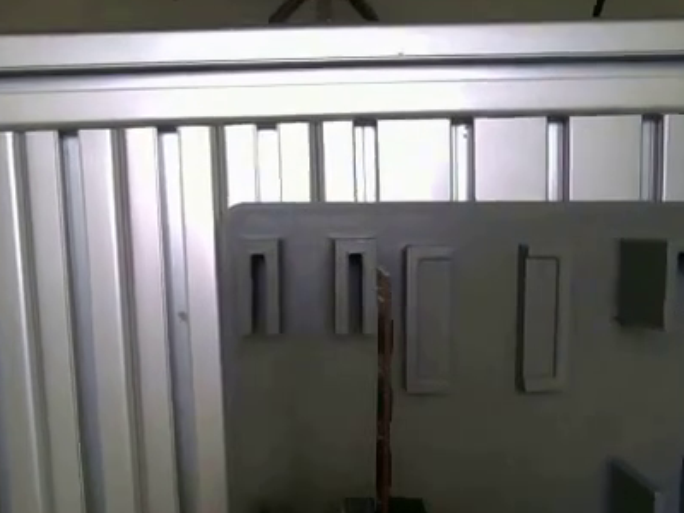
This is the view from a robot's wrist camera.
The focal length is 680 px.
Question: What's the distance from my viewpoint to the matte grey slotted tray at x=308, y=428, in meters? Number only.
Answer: 0.271

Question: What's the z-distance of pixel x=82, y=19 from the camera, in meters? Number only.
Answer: 1.054

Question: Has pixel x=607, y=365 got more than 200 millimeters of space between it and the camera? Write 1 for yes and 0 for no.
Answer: 1

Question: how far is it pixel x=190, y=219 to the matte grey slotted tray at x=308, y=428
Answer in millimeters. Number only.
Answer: 97

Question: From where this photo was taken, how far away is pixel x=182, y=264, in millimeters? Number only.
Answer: 276

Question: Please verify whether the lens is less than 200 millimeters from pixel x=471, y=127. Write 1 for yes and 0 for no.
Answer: 0

